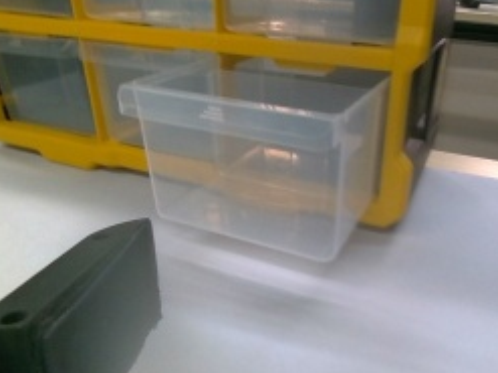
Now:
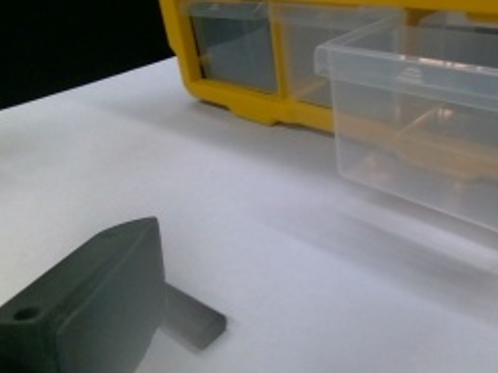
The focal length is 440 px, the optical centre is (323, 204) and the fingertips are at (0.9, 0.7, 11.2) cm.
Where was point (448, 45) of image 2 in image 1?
[266, 89]
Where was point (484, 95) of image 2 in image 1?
[279, 132]
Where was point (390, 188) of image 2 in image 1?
[210, 226]
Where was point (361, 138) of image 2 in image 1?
[181, 177]
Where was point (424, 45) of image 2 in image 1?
[241, 88]
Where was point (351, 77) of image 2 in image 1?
[160, 117]
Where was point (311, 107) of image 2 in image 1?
[135, 150]
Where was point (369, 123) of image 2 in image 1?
[192, 163]
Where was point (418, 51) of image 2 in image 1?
[234, 94]
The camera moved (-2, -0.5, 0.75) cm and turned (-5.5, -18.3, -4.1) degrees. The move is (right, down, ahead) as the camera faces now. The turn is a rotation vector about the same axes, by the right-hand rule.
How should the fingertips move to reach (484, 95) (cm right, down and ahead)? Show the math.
In image 1: (279, 132)
Lens distortion: small
With the camera's turn undone = (279, 132) rotated by (5.5, 18.3, 4.1) degrees = (429, 87)
Shift in x = 429 - 484 = -55 px
Pixels from centre = 429 - 323 = 106 px
Depth = (focal length * move right - pixels from centre * move ahead) / shift = (440 * (-2) - 106 * 0.75) / (-55) = (-880 - 79.5) / (-55) = -959.5 / (-55) = 17.4 cm
Right of the camera = (x - centre x) * depth / focal length = (484 - 323) * 17.4 / 440 = 6.4 cm
Down from the camera = (y - centre y) * depth / focal length = (95 - 204) * 17.4 / 440 = -4.3 cm
Offset = (right, down, depth) - fingertips = (6.4, -4.3, 17.4) - (0.9, 0.7, 11.2) = (5.5, -5.0, 6.2) cm
Between the fingers? no
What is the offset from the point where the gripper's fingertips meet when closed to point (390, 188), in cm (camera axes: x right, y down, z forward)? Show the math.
In image 1: (210, 226)
Lens distortion: small
With the camera's turn undone = (210, 226) rotated by (5.5, 18.3, 4.1) degrees = (353, 180)
Shift in x = 353 - 390 = -37 px
Pixels from centre = 353 - 323 = 30 px
Depth = (focal length * move right - pixels from centre * move ahead) / shift = (440 * (-2) - 30 * 0.75) / (-37) = (-880 - 22.5) / (-37) = -902.5 / (-37) = 24.4 cm
Right of the camera = (x - centre x) * depth / focal length = (390 - 323) * 24.4 / 440 = 3.7 cm
Down from the camera = (y - centre y) * depth / focal length = (188 - 204) * 24.4 / 440 = -0.9 cm
Offset = (right, down, depth) - fingertips = (3.7, -0.9, 24.4) - (0.9, 0.7, 11.2) = (2.8, -1.6, 13.2) cm
Between the fingers? no
